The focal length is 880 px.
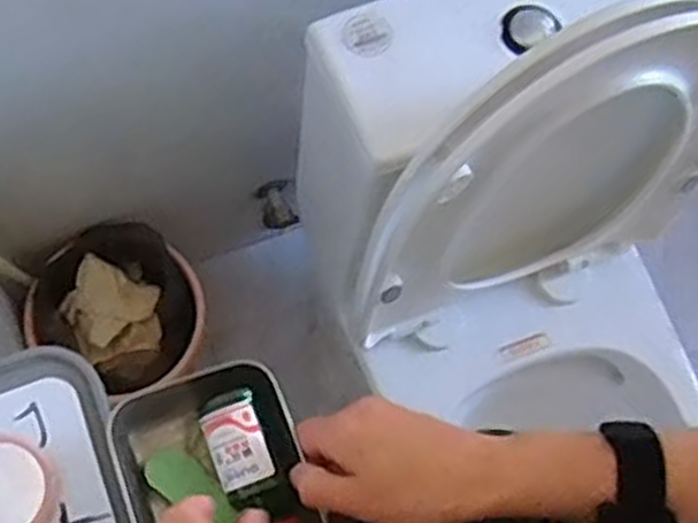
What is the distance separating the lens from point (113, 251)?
3.803 ft

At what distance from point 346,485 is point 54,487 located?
208mm

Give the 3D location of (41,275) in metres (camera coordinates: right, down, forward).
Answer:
(-0.406, 0.019, 1.138)

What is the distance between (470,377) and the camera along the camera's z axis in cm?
99.8

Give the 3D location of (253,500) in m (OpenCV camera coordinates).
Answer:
(-0.056, 0.140, 0.514)

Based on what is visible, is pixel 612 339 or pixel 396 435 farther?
pixel 612 339

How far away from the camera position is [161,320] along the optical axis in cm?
115.7

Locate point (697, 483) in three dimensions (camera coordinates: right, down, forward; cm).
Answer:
(15.6, 10.0, 41.3)

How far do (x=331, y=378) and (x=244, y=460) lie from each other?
84.3 cm

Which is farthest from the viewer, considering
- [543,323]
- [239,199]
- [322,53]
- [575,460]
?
[239,199]

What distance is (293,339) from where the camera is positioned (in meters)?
1.324

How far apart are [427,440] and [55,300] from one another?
80.8 cm

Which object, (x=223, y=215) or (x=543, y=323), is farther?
(x=223, y=215)

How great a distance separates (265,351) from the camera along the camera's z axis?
1316 millimetres

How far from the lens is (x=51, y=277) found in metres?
1.141

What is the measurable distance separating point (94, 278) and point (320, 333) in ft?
1.162

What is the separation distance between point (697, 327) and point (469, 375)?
0.570 m

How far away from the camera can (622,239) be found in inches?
39.82

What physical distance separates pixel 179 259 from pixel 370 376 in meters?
0.316

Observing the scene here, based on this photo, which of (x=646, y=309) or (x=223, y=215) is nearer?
(x=646, y=309)

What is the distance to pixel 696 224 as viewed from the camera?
1452mm

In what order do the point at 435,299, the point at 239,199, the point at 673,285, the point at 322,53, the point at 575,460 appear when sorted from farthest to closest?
the point at 673,285
the point at 239,199
the point at 435,299
the point at 322,53
the point at 575,460

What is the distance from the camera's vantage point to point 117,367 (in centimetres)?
109.6
